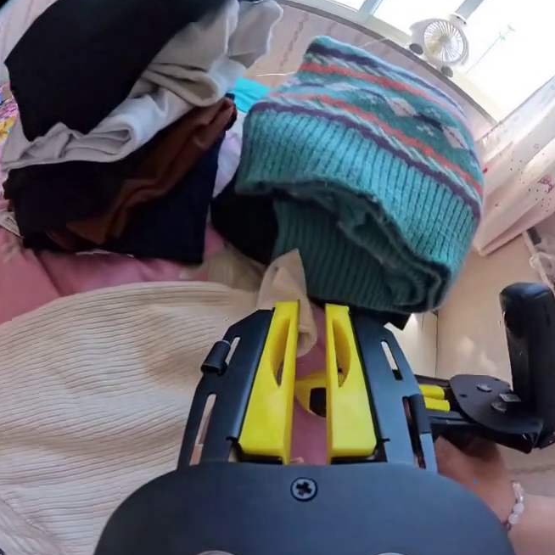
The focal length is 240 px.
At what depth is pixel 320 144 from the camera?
0.641 feet

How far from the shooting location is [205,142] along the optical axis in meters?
0.254

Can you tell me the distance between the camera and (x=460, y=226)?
20.6 cm

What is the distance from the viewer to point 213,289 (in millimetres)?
262

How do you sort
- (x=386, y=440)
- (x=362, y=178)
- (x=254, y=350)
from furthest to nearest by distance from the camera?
(x=362, y=178) > (x=254, y=350) > (x=386, y=440)

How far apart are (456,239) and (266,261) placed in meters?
0.216

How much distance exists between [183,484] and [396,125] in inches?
13.93

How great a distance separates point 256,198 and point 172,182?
0.094 meters

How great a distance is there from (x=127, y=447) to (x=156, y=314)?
129mm

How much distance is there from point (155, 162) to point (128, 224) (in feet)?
0.224

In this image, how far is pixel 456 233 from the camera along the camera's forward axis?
0.663 ft

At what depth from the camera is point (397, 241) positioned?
0.191 meters

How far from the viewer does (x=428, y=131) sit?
23.7 cm

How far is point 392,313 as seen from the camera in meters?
0.293

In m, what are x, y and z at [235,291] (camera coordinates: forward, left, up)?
(0.265, 0.047, -0.015)

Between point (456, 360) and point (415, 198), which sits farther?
point (456, 360)

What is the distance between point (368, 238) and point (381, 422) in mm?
174

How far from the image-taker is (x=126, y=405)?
0.168 metres

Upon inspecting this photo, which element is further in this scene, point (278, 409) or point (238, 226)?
point (238, 226)

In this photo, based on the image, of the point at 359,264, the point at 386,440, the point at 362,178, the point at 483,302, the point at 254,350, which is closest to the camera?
the point at 386,440

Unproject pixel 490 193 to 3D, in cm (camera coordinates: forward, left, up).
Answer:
(89.5, -108.5, 48.4)

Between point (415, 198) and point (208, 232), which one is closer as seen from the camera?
point (415, 198)

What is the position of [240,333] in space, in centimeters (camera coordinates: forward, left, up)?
(10.0, 1.6, -2.4)
